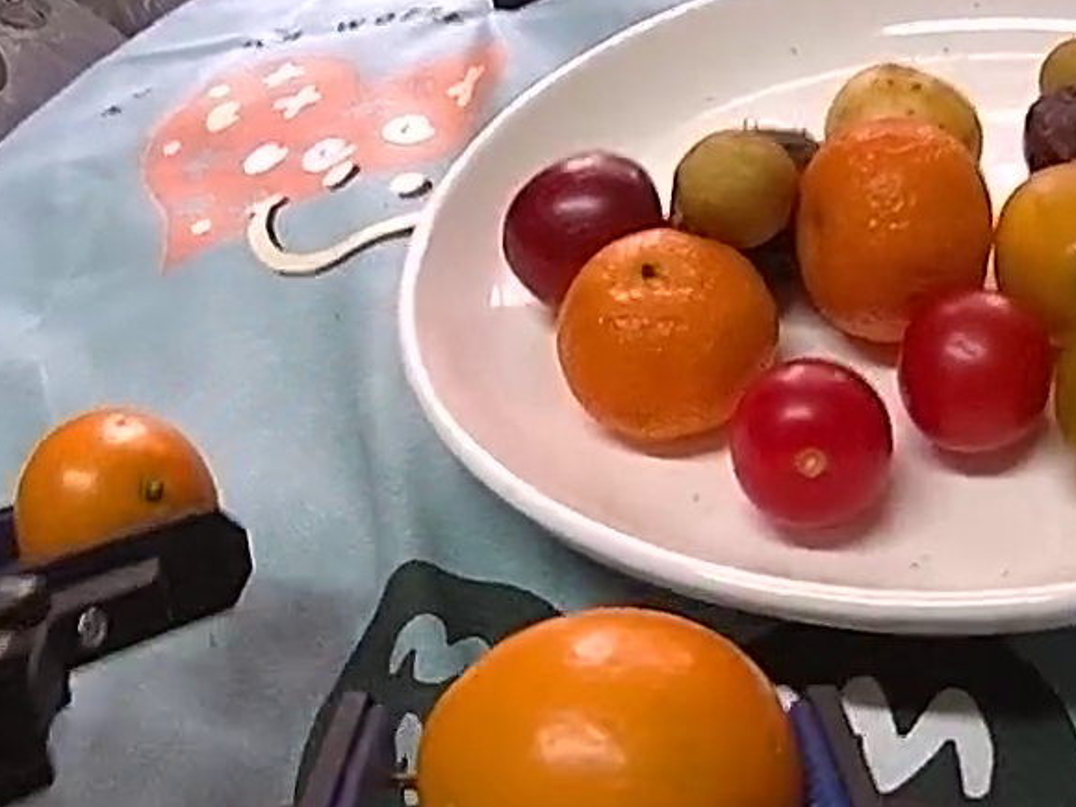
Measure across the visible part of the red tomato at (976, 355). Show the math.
Physical span ≈ 3.0 cm
Opposite edges: (976, 290), (976, 453)
Span in the image = 453 − 290 = 163 px
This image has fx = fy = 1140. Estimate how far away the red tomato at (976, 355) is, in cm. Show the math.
Depth = focal length × physical span ÷ span in the image = 1140 × 3.0 ÷ 163 = 21.0 cm
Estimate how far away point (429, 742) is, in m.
0.11
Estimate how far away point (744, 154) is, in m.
0.23
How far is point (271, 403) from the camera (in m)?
0.30
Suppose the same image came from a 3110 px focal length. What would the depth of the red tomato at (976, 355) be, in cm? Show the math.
Depth = focal length × physical span ÷ span in the image = 3110 × 3.0 ÷ 163 = 57.2 cm
